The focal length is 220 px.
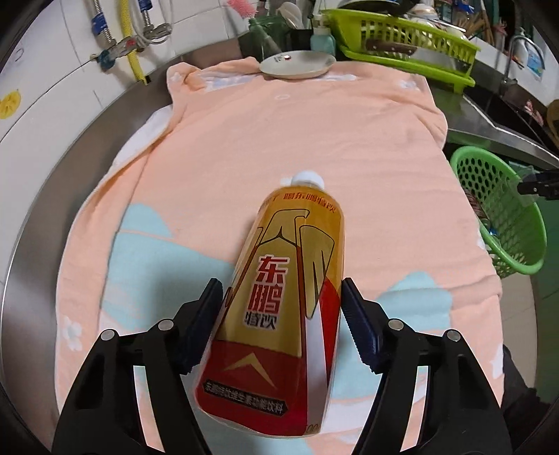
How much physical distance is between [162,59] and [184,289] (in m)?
0.561

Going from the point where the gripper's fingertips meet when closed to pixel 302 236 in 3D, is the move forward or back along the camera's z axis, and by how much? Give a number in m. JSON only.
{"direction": "back", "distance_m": 0.024}

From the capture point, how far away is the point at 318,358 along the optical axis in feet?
0.247

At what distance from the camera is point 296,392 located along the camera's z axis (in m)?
0.063

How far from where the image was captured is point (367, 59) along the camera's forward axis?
0.350 meters

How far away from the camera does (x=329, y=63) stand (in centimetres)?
39.6

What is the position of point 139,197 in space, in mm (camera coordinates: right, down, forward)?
(-197, -39, 252)

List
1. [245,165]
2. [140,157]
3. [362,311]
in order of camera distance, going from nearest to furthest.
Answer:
[362,311]
[245,165]
[140,157]

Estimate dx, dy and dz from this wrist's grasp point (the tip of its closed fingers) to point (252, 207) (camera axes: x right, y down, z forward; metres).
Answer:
(-0.029, -0.053, 0.083)

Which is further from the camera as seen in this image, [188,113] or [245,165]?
[188,113]

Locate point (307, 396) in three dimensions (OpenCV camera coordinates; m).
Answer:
(0.010, 0.066, 0.064)

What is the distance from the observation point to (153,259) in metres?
0.197

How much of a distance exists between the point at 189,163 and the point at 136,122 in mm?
196

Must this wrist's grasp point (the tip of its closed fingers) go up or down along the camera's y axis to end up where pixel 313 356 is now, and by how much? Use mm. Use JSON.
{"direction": "down", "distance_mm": 17}

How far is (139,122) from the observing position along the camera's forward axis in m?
0.320

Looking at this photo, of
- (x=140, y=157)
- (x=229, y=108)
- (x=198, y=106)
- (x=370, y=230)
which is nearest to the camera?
(x=370, y=230)

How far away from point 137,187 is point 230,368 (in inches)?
11.72

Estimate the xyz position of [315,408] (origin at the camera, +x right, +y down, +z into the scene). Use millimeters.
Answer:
(14, 73, 63)

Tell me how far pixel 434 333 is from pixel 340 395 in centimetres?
8.8

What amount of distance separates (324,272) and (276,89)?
39.7 centimetres

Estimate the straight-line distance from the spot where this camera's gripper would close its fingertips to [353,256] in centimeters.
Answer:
7.4

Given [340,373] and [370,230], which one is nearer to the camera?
[340,373]

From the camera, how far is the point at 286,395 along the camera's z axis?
0.062 metres

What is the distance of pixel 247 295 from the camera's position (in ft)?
0.300

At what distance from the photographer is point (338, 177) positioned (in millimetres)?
220

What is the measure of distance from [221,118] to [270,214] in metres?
0.288

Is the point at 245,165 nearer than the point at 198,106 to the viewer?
Yes
